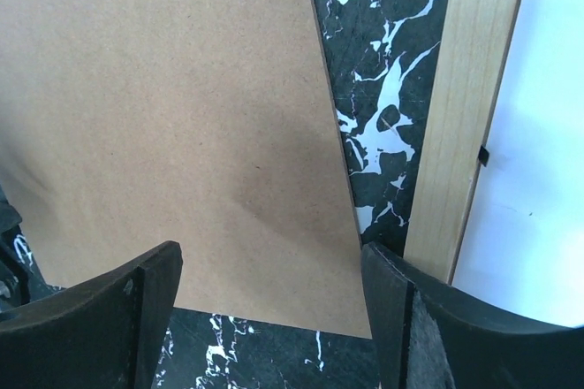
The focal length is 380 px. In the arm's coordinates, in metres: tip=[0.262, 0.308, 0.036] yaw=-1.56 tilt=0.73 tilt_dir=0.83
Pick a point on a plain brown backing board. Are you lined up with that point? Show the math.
Plain brown backing board: at (146, 96)
Where the gripper would land if lowered vertically: (296, 229)
Error right in the image ≈ -0.082 m
Error up in the image ≈ 0.050 m
Image right, in the arm's axes = (cos(yaw), sin(yaw)) = (cos(-1.56), sin(-1.56)) = (0.011, -1.000)
Image up, in the arm's axes = (-sin(yaw), cos(yaw)) = (1.000, 0.011)
Move = error right · image right + error up · image up = -0.082 · (0.011, -1.000) + 0.050 · (1.000, 0.011) = (0.049, 0.083) m
Goal = tip + move = (0.262, 0.308) + (0.049, 0.083) = (0.311, 0.391) m
Length of the move = √(0.049² + 0.083²) = 0.096 m
Lined up (within 0.02 m)? 0.096 ≥ 0.02, so no
